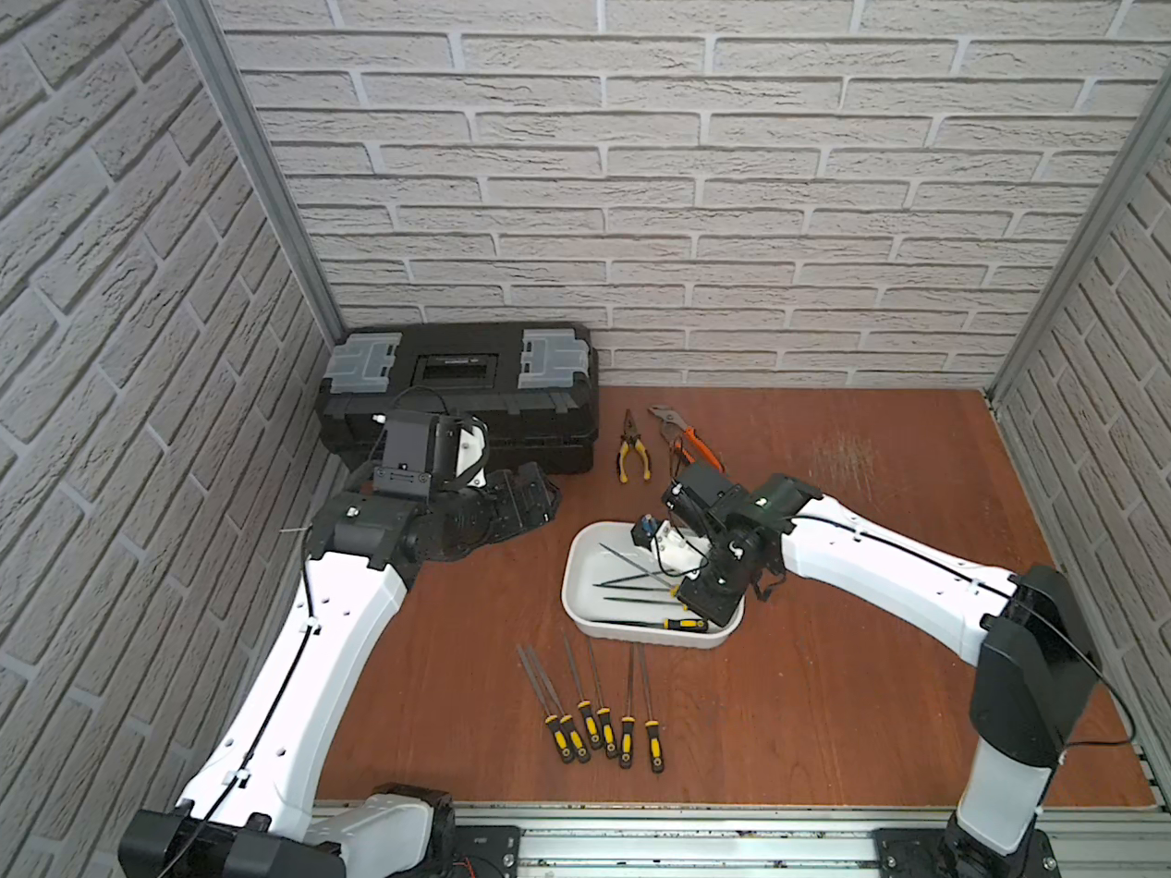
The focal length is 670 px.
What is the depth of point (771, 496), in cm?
62.9
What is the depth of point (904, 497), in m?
1.09
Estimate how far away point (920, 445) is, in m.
1.15
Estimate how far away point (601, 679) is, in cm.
89.2
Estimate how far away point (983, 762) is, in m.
0.58
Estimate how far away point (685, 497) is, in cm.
68.8
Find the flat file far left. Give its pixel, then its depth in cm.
(555, 725), 84.8 cm
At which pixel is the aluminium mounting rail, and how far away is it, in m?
(578, 865), 0.768 m
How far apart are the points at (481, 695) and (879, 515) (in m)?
0.65
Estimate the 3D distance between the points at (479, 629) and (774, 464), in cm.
53.9
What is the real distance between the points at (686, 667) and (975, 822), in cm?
37.9
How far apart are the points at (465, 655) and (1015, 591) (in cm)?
69.0
